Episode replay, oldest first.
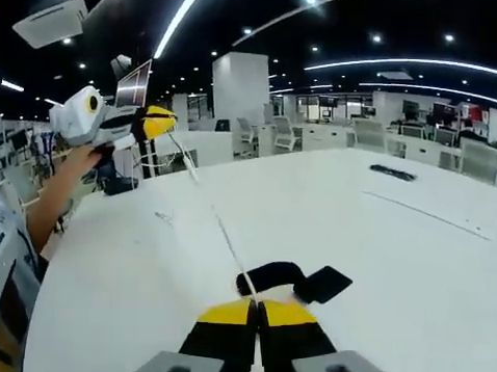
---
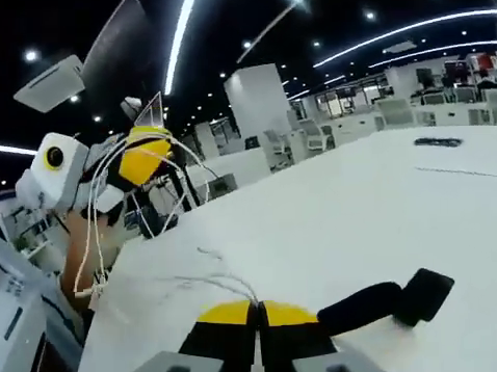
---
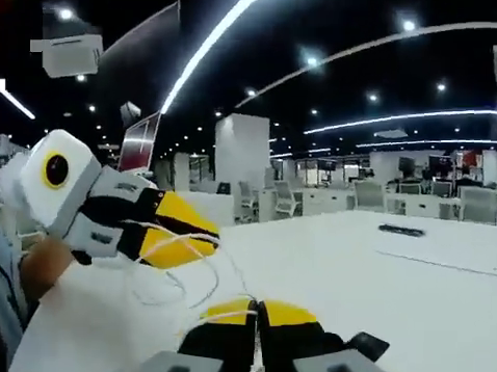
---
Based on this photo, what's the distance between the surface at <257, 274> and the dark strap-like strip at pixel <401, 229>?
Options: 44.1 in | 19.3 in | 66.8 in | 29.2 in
19.3 in
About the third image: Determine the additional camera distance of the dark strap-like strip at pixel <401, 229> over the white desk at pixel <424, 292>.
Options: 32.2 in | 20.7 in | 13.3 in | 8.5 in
13.3 in
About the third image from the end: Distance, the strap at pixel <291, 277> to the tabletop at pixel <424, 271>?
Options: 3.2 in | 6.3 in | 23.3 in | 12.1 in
6.3 in
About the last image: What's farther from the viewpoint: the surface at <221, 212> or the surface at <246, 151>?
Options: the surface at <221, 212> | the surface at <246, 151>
the surface at <246, 151>
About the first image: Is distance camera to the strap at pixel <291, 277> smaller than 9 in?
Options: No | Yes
Yes
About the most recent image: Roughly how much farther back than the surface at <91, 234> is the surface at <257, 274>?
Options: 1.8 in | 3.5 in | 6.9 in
6.9 in
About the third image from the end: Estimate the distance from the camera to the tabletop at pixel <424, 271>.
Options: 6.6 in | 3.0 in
6.6 in
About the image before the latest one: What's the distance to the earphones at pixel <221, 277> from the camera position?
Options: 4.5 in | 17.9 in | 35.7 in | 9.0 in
9.0 in
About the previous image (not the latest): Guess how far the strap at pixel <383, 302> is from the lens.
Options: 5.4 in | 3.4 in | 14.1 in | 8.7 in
3.4 in
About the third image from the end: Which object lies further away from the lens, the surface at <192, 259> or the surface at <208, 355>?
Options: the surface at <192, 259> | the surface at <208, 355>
the surface at <192, 259>
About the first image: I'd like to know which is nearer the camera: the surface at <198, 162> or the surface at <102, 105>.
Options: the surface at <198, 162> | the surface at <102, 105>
the surface at <102, 105>
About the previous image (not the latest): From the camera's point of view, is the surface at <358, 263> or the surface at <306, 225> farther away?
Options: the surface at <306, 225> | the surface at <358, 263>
the surface at <306, 225>
